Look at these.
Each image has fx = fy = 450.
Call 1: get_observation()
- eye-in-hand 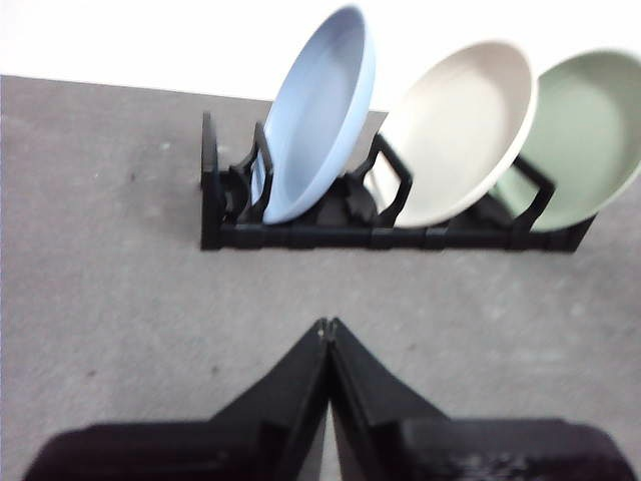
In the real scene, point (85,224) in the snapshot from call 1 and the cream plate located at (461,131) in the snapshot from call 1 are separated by 0.37 m, point to point.
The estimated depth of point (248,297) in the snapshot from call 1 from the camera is 0.36 m.
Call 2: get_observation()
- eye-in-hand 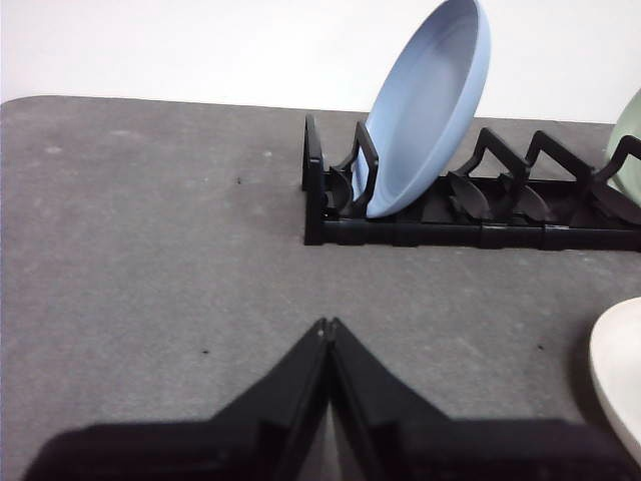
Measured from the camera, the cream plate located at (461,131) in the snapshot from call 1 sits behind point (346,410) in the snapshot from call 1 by 0.37 m.
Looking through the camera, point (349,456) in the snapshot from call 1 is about 0.09 m away.
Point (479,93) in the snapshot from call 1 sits 0.46 m from the camera.
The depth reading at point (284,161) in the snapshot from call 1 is 0.47 m.
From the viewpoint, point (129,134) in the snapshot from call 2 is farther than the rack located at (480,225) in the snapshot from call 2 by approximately 0.16 m.
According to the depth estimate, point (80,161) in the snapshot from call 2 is 0.49 m from the camera.
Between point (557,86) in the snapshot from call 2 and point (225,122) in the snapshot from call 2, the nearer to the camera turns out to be point (225,122) in the snapshot from call 2.
